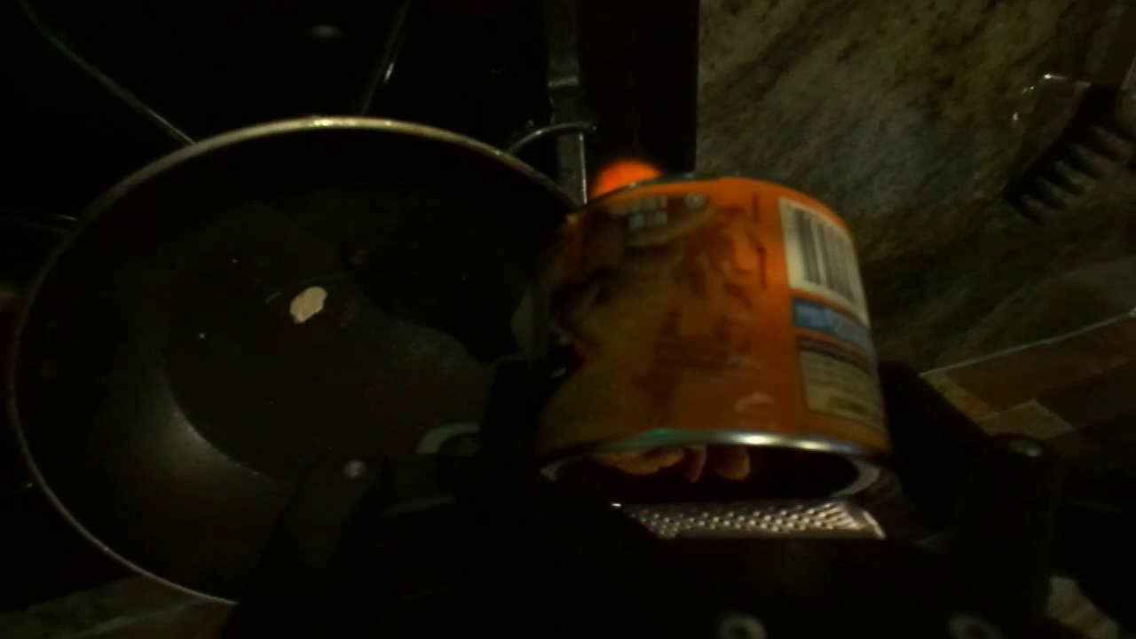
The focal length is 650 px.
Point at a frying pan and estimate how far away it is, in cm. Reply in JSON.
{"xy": [187, 396], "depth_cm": 23.9}
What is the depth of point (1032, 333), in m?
0.502
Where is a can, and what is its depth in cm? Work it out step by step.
Location: (707, 304)
Edge pixels: (551, 325), (869, 332)
Size in the image = sqrt((869 - 551)**2 + (332 - 325)**2) = 318 px
Actual size ~ 6.6 cm
Depth = focal length * actual size / size in the image = 650 * 6.6 / 318 = 13.5 cm
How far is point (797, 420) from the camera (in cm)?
11.5
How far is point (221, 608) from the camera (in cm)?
36.8
